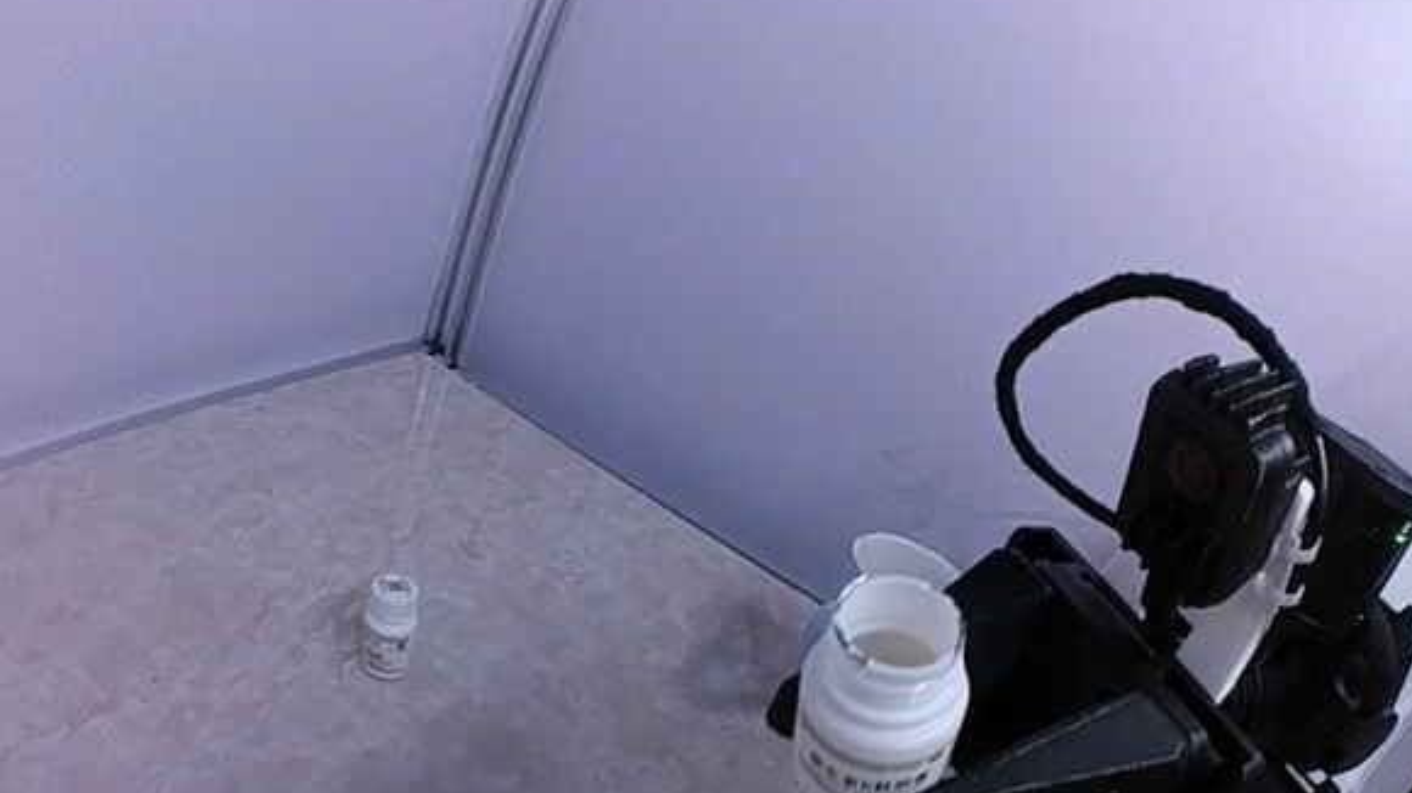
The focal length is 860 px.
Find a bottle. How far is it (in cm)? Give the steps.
Location: (882, 701)
Endpoints: (802, 665), (967, 709)
Apparent size = sqrt((967 - 802)^2 + (709 - 665)^2) = 171 px
Physical size ≈ 3.3 cm
Distance from the camera = focal length * physical size / apparent size = 860 * 3.3 / 171 = 16.6 cm
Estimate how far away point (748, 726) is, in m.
0.507
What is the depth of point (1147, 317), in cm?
57.8
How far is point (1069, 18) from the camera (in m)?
0.529
